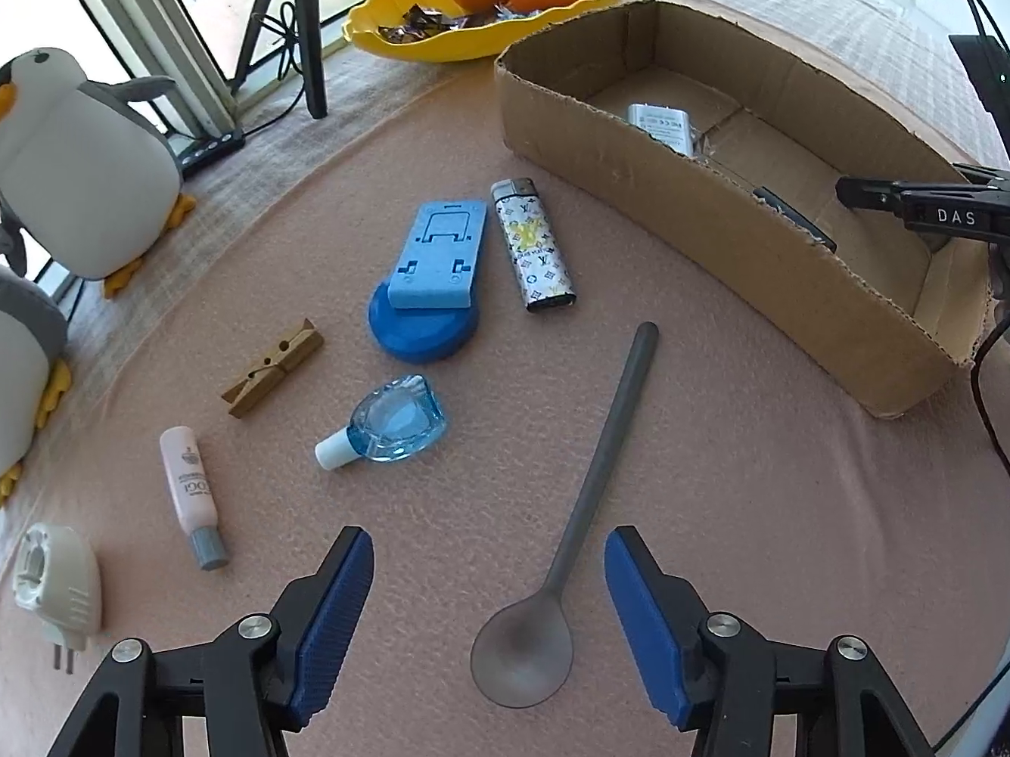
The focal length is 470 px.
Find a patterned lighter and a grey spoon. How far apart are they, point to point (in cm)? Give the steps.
Patterned lighter: at (533, 244), depth ≈ 20.5 cm
Grey spoon: at (579, 509), depth ≈ 17.2 cm
Difference across the image ≈ 11.5 cm
Depth difference = 20.5 − 17.2 = 3.3 cm
Distance = √(difference across the image² + depth difference²) = √(11.5² + 3.3²) = 12.0 cm
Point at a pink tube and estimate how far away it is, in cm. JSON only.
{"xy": [191, 497], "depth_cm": 17.9}
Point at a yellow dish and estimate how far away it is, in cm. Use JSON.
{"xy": [469, 36], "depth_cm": 23.2}
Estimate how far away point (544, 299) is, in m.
0.20
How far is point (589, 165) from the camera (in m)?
0.20
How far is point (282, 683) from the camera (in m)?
0.06
